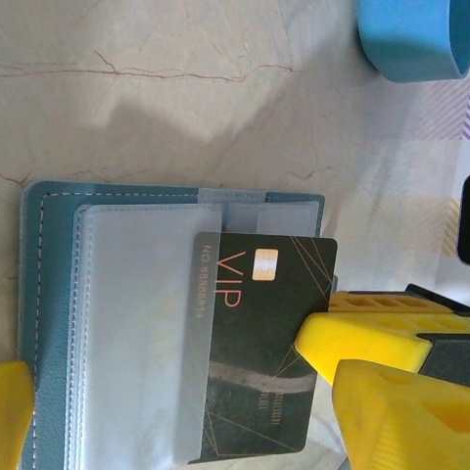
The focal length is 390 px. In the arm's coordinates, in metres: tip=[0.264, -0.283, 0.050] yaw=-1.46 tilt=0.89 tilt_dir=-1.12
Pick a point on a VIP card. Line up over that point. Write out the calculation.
VIP card: pixel (262, 372)
Spot straight below the gripper: (123, 354)
Error right in the picture ≈ 0.052 m
Error up in the picture ≈ -0.024 m
Picture right, in the arm's axes = (cos(yaw), sin(yaw)) = (cos(-1.46), sin(-1.46)) = (0.111, -0.994)
Picture up, in the arm's axes = (-sin(yaw), cos(yaw)) = (0.994, 0.111)
Move = error right × picture right + error up × picture up = 0.052 × (0.111, -0.994) + (-0.024) × (0.994, 0.111) = (-0.018, -0.054) m
Target = tip + move = (0.264, -0.283) + (-0.018, -0.054) = (0.246, -0.337) m
Distance to move = √((-0.018)² + (-0.054)²) = 0.057 m
Lined up before the move (within 0.02 m)? 0.057 ≥ 0.02, so no
